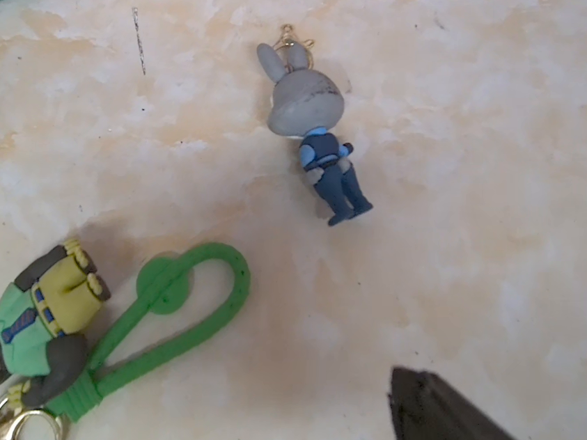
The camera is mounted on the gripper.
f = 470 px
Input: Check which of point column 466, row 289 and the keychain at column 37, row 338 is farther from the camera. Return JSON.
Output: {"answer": "point column 466, row 289"}
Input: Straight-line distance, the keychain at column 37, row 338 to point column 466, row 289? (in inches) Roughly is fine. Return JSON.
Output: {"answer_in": 7}
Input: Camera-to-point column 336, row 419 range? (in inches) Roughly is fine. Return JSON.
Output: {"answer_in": 8}
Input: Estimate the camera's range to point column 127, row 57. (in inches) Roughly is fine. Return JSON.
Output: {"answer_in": 9}
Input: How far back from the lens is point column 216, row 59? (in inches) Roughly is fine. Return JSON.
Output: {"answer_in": 9}
